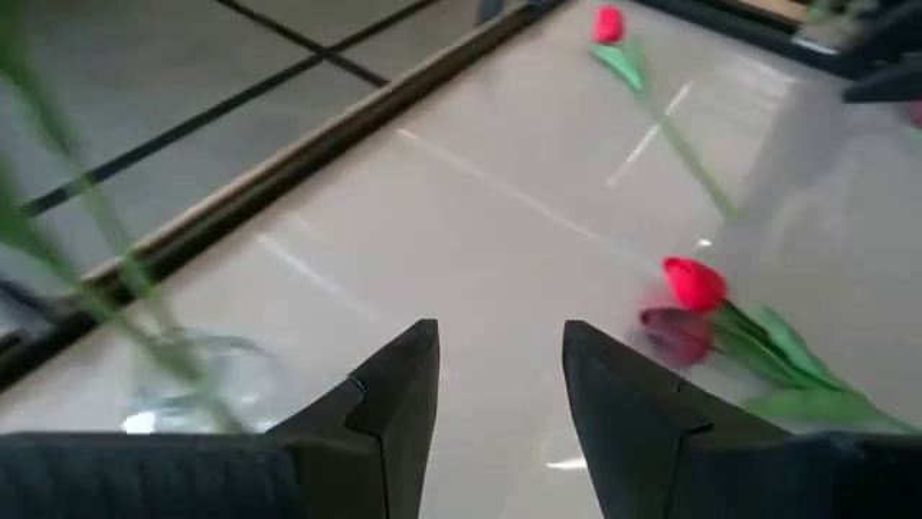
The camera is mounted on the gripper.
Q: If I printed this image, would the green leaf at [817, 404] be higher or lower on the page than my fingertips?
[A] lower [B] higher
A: A
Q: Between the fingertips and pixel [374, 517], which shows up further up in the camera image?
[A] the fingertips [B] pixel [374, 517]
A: A
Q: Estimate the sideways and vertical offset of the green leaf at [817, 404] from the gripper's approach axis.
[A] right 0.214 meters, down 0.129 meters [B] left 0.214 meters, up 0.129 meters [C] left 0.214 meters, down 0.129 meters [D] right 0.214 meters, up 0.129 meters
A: A
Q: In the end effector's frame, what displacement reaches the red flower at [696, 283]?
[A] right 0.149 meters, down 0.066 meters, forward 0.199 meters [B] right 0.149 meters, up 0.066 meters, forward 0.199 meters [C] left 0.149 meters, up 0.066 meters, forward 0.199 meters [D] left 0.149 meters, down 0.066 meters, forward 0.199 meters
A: A
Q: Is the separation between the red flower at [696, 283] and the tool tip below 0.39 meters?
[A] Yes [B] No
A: A
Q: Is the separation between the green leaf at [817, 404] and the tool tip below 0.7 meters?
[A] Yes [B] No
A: A
